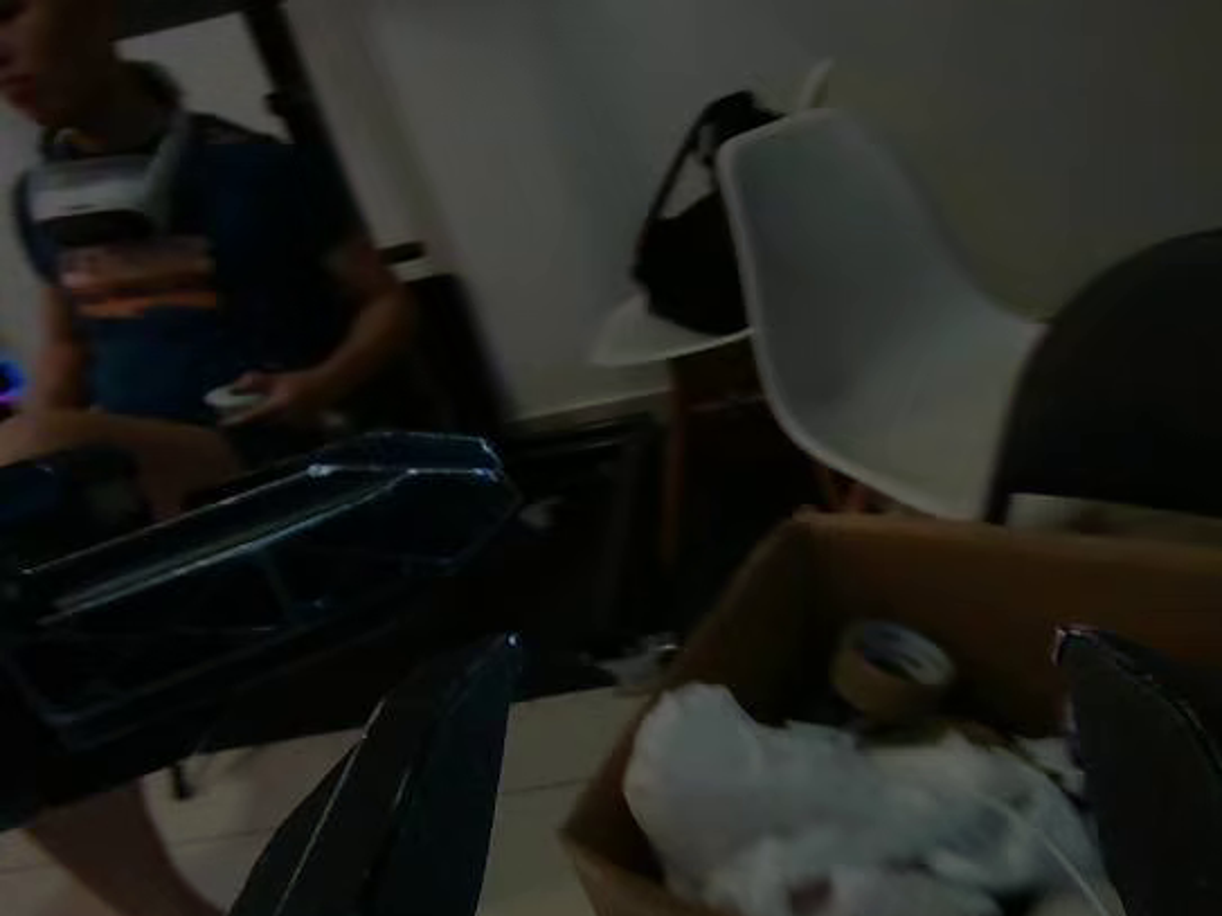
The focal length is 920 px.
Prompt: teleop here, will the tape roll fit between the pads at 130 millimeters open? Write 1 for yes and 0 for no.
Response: 1

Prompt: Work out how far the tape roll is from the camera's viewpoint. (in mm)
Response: 584 millimeters

